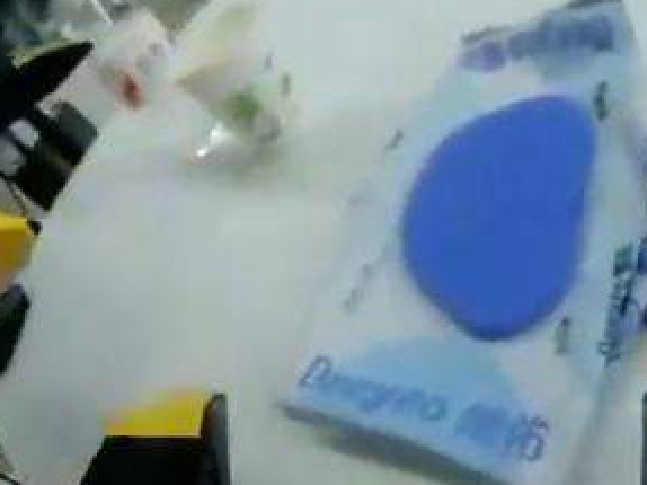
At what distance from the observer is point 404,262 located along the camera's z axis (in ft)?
0.61

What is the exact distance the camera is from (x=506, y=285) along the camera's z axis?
0.500 ft

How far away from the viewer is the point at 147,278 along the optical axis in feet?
1.02

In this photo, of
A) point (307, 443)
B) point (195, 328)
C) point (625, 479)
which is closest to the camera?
point (625, 479)

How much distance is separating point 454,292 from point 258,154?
7.45 inches

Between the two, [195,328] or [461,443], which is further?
[195,328]

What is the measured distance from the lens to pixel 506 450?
0.394ft

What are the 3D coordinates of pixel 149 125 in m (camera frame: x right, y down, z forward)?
(-0.189, -0.117, 0.476)

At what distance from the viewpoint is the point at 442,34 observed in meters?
0.28

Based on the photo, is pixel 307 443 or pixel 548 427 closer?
pixel 548 427

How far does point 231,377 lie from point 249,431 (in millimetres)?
31

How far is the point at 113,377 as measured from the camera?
277 millimetres

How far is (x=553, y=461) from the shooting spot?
11.4 centimetres

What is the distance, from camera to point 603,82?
170 millimetres

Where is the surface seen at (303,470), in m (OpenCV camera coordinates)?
(-0.012, 0.089, 0.174)

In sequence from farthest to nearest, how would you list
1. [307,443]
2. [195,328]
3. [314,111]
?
[314,111], [195,328], [307,443]

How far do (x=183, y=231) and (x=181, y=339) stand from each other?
0.09 metres

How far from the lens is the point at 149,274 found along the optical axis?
1.026 feet

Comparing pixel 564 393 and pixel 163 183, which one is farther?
pixel 163 183

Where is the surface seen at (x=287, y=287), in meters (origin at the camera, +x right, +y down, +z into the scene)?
(-0.018, 0.022, 0.231)

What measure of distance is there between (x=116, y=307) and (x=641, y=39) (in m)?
0.36

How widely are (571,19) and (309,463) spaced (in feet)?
0.73

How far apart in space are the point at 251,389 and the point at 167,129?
1.005 feet
